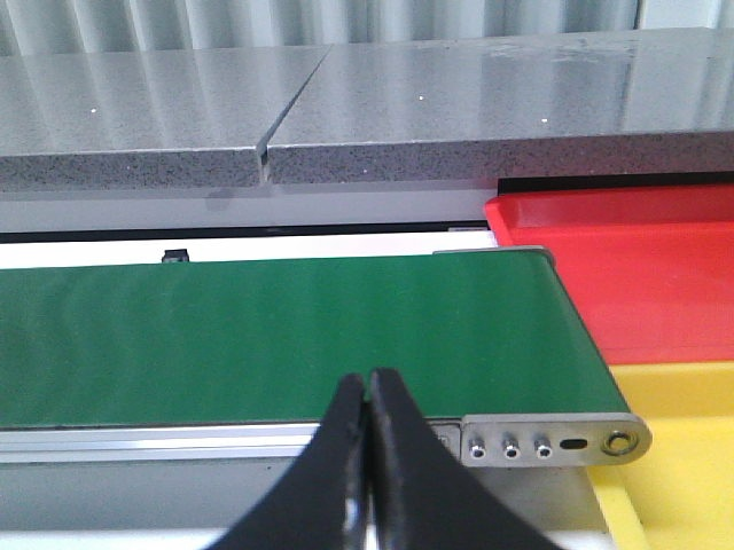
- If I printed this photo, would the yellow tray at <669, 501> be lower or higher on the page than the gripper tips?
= lower
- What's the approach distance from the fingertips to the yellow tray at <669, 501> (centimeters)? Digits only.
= 12.9
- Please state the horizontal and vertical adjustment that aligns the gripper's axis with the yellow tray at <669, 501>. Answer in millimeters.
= right 149; down 142
